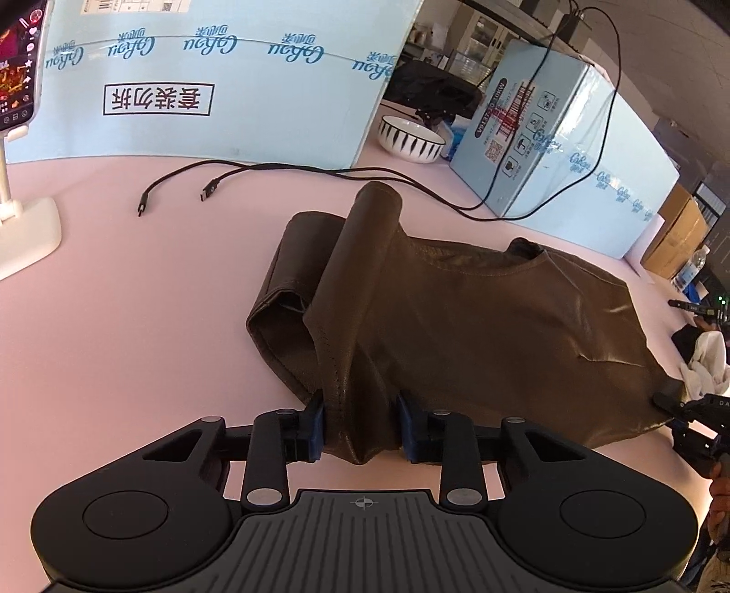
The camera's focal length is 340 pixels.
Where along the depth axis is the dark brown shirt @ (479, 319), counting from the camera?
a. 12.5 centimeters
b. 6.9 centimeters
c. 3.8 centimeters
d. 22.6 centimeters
d. 22.6 centimeters
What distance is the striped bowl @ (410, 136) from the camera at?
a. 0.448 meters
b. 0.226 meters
a. 0.448 meters
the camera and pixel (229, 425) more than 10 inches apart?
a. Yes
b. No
b. No
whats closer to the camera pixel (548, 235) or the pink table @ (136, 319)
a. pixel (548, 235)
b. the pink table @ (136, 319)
b. the pink table @ (136, 319)
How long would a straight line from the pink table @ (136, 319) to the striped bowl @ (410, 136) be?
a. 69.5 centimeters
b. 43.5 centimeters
b. 43.5 centimeters
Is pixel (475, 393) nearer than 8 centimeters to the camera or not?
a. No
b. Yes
a. No
